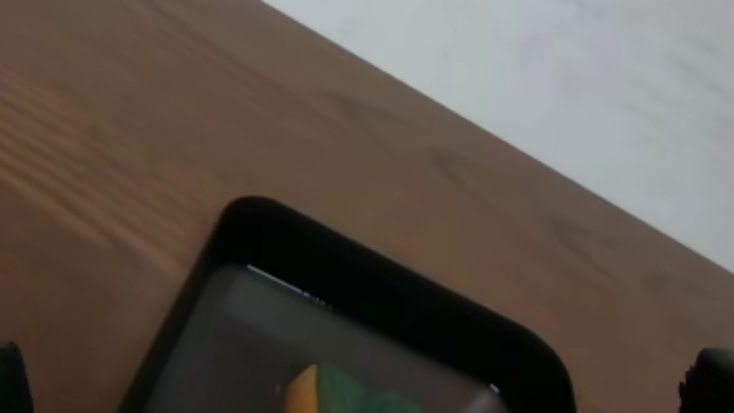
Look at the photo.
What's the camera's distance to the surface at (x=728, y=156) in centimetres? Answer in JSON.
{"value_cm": 59.4}
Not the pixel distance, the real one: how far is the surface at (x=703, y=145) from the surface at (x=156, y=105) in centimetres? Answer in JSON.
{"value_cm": 45.8}
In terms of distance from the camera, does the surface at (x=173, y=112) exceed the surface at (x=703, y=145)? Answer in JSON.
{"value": false}
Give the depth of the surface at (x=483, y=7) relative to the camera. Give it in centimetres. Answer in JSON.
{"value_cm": 54.2}
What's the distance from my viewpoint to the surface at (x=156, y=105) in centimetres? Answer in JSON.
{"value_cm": 40.7}
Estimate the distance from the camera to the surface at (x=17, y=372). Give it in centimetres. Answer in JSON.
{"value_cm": 9.5}
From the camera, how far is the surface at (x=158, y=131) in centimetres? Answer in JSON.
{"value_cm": 39.0}
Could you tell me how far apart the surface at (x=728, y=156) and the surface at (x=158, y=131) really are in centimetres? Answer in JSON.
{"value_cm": 48.1}
